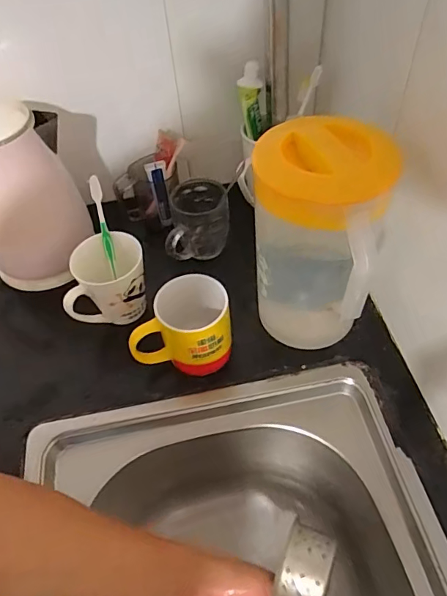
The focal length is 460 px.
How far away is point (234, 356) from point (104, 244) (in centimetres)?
21.1

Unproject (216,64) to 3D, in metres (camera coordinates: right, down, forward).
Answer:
(-0.011, -0.374, 0.734)

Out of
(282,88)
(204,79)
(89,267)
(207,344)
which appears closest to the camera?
(207,344)

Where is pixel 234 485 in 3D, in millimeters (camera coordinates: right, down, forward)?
(14, 250, 615)

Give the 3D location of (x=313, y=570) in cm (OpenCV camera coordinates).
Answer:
(7.2, 21.9, 36.9)

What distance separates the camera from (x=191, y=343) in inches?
19.02

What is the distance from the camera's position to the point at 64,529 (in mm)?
350

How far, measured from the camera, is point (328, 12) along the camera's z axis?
0.631m

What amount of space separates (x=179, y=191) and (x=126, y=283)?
0.185m

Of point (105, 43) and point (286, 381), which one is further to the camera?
point (105, 43)

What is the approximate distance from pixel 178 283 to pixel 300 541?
0.284 m

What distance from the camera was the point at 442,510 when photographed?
44.7 cm

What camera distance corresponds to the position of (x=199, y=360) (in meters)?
0.517

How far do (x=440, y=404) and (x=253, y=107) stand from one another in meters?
0.449

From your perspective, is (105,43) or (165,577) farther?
(105,43)

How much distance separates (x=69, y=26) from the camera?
29.30 inches

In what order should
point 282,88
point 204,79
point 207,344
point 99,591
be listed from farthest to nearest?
point 204,79 → point 282,88 → point 207,344 → point 99,591

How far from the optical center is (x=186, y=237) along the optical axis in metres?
0.626

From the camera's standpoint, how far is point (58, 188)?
55.6cm

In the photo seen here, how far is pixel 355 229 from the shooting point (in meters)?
0.389

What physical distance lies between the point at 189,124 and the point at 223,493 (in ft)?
2.042

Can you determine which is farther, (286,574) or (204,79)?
(204,79)

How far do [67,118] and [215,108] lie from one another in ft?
0.906
